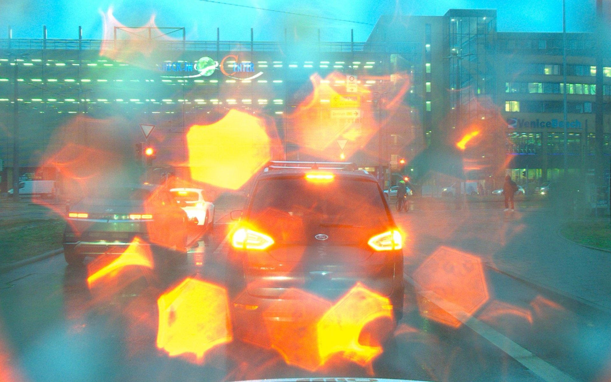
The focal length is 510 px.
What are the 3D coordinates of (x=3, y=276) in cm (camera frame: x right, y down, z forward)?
(-530, 146, 887)

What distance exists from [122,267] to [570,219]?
16006mm

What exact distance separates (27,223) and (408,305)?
19.3m

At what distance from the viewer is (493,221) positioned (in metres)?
19.4

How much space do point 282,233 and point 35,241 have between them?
10929mm

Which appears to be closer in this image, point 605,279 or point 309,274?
point 309,274

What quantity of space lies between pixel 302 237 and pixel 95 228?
247 inches

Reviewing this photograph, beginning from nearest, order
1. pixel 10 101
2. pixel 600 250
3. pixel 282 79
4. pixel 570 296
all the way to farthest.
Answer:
pixel 570 296, pixel 600 250, pixel 282 79, pixel 10 101

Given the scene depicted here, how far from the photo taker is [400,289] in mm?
4773

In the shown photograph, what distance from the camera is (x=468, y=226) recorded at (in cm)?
1690

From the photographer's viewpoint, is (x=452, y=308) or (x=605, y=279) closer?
(x=452, y=308)

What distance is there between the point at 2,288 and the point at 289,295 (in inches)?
214

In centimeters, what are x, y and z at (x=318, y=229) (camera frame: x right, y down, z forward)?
(8, 36, 472)

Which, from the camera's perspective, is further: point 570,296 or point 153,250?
point 153,250

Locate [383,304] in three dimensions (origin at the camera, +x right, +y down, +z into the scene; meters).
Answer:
(0.68, 1.02, 4.74)

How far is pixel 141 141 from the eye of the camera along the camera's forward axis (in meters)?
25.4

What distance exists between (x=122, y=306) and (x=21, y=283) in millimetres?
1923

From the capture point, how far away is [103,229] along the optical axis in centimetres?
962

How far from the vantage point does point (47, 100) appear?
79.3 m

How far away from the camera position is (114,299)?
31.2 ft

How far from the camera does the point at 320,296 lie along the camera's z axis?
464 cm

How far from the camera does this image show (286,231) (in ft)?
15.5

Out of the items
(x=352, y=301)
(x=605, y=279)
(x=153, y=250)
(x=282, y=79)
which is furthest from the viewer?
(x=282, y=79)
